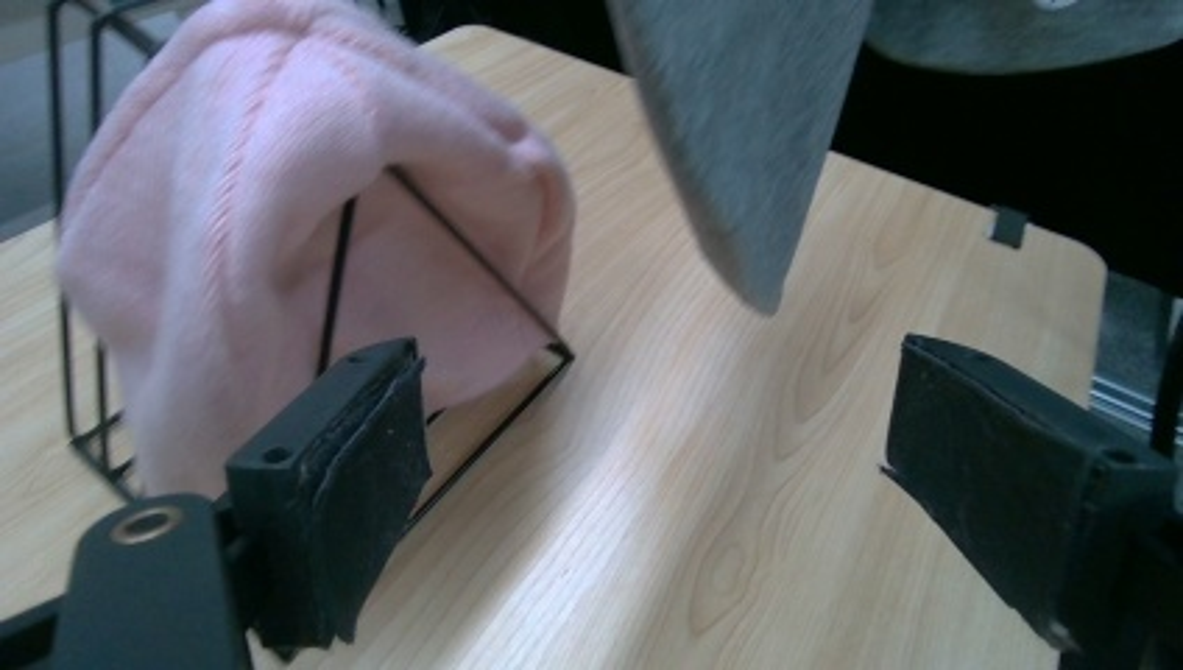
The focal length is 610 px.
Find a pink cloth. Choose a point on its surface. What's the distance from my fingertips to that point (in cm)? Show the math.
Where the fingertips would meet: pixel (644, 375), depth ≈ 11.4 cm
Pink cloth: pixel (285, 101), depth ≈ 12.4 cm
Ahead = object depth − fingertip depth = 12.4 − 11.4 = 1.0 cm
Right of the fingertips ≈ -7.3 cm
Down from the fingertips ≈ -5.6 cm
Distance = √(ahead² + right² + down²) = √(1.0² + (-7.3)² + (-5.6)²) = 9.3 cm
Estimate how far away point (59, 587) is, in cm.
24.8
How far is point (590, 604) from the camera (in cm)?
25.5
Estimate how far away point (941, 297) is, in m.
0.389
